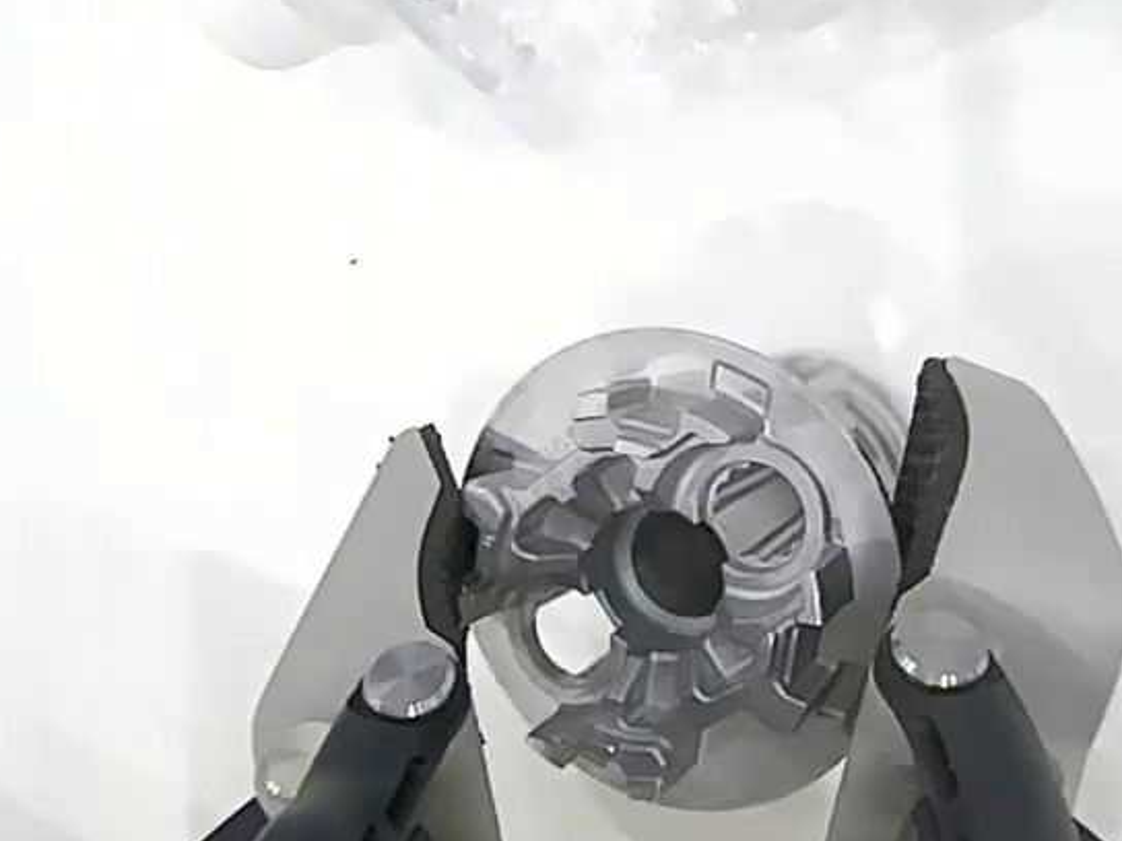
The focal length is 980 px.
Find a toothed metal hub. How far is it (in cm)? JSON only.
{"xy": [700, 485], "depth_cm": 11.3}
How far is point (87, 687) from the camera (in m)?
0.260
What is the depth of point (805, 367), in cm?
16.2
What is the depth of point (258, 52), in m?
0.196
